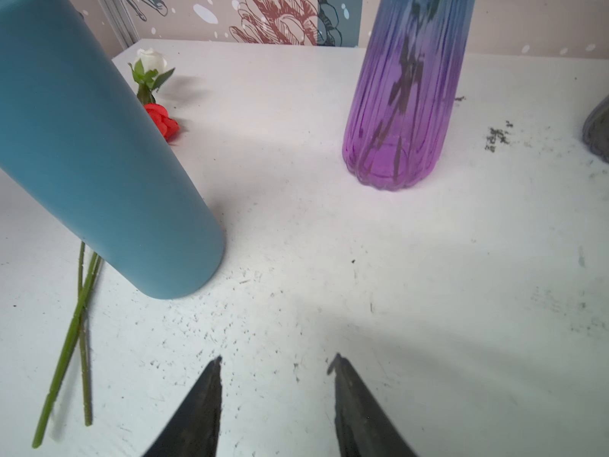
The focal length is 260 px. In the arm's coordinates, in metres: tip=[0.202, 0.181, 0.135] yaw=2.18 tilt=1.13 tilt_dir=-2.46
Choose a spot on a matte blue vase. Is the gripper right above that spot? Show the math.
Matte blue vase: at (15, 70)
Where the gripper would land: (303, 404)
Error right in the picture ≈ -0.097 m
Error up in the picture ≈ 0.096 m
Picture right, in the arm's axes = (cos(yaw), sin(yaw)) = (cos(2.18), sin(2.18)) = (-0.572, 0.820)
Picture up, in the arm's axes = (-sin(yaw), cos(yaw)) = (-0.820, -0.572)
Move = error right × picture right + error up × picture up = -0.097 × (-0.572, 0.820) + 0.096 × (-0.820, -0.572) = (-0.023, -0.134) m
Target = tip + move = (0.202, 0.181) + (-0.023, -0.134) = (0.179, 0.047) m
Distance to move = √((-0.023)² + (-0.134)²) = 0.136 m
Lined up (within 0.02 m)? 0.136 ≥ 0.02, so no
